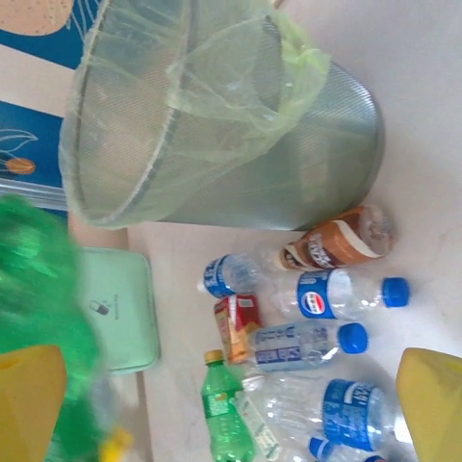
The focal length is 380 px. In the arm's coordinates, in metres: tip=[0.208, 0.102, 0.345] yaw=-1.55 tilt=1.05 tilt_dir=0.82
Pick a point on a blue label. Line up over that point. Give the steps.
Blue label: at (346, 398)
Spot straight below the gripper: right of the image
Gap right in the image ≈ -0.162 m
Gap up in the image ≈ -0.079 m
Image right, in the arm's axes = (cos(yaw), sin(yaw)) = (cos(-1.55), sin(-1.55)) = (0.021, -1.000)
Image up, in the arm's axes = (-sin(yaw), cos(yaw)) = (1.000, 0.021)
Move = gap right · image right + gap up · image up = -0.162 · (0.021, -1.000) + (-0.079) · (1.000, 0.021) = (-0.082, 0.160) m
Target = tip + move = (0.208, 0.102) + (-0.082, 0.160) = (0.126, 0.262) m
Distance to move = √((-0.082)² + 0.160²) = 0.180 m
Already lined up (within 0.02 m)? 0.180 ≥ 0.02, so no
